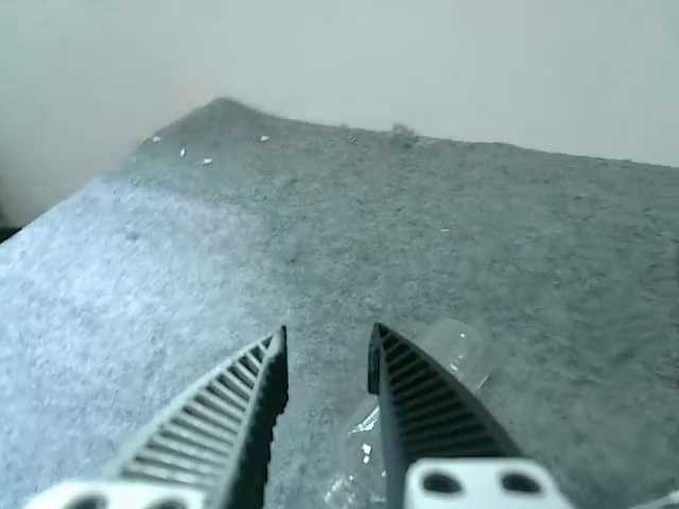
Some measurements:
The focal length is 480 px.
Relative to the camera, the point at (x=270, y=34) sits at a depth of 50.8 centimetres.
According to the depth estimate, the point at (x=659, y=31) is 36.1 centimetres from the camera.
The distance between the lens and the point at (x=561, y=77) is 41.3 centimetres.
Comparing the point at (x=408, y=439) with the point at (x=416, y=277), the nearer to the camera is the point at (x=408, y=439).
